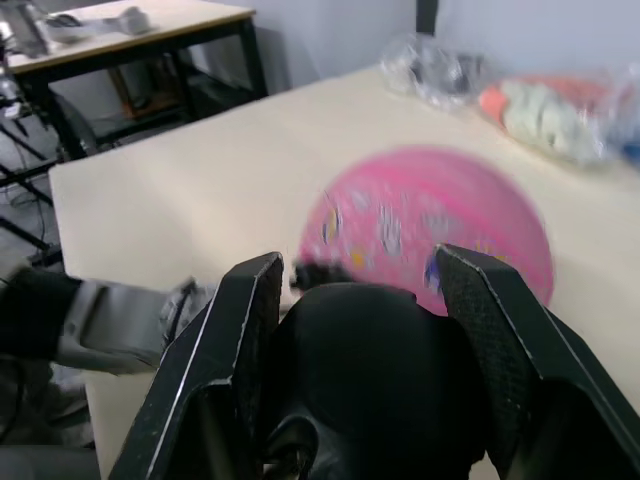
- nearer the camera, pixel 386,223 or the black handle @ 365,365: the black handle @ 365,365
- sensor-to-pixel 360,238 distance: 22.3 cm
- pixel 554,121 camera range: 52.1 cm
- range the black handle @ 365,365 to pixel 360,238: 16.0 cm
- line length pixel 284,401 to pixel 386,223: 16.6 cm
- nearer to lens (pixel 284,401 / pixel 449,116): pixel 284,401
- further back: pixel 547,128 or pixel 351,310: pixel 547,128
